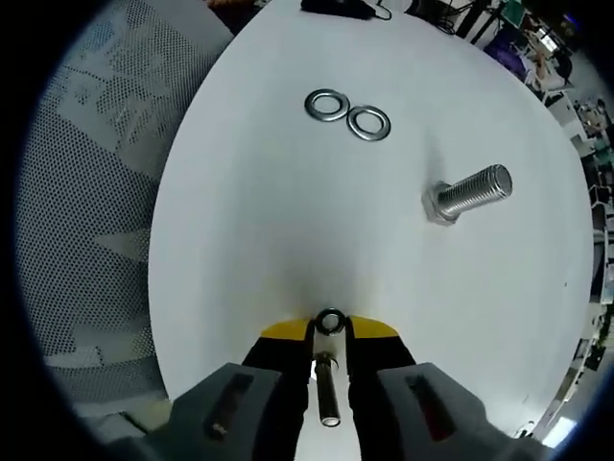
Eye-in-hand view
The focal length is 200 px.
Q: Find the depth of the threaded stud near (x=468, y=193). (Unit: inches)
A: 3.7
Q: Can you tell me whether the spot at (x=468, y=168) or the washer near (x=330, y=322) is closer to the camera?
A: washer near (x=330, y=322)
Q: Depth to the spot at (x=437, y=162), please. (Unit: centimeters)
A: 14.0
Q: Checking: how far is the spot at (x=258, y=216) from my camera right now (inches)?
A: 5.0
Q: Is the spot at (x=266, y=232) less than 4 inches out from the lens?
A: nope
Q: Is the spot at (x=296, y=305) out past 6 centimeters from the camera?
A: yep
